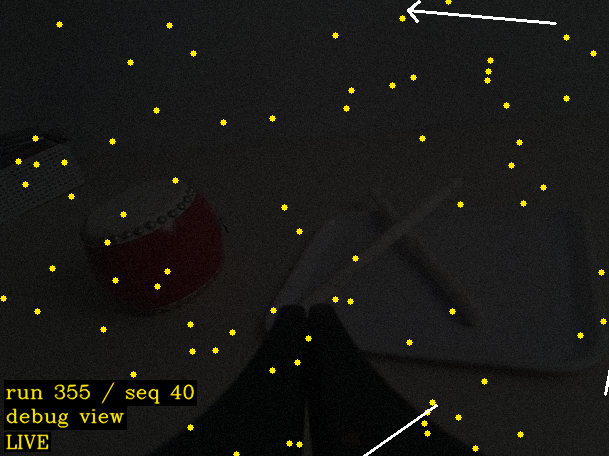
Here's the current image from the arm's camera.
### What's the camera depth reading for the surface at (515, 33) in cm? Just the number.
56.4

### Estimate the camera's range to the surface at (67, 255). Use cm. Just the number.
67.8

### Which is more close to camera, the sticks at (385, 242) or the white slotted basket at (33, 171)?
sticks

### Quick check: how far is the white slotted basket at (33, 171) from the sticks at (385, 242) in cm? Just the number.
73.1

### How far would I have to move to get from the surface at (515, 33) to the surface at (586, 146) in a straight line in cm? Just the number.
15.7

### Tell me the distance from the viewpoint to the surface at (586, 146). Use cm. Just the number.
53.8

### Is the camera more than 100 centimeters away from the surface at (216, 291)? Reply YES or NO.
NO

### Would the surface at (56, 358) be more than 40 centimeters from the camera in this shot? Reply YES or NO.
YES

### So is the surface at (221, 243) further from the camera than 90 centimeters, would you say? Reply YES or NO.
NO

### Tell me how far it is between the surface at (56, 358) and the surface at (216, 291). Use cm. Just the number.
17.0

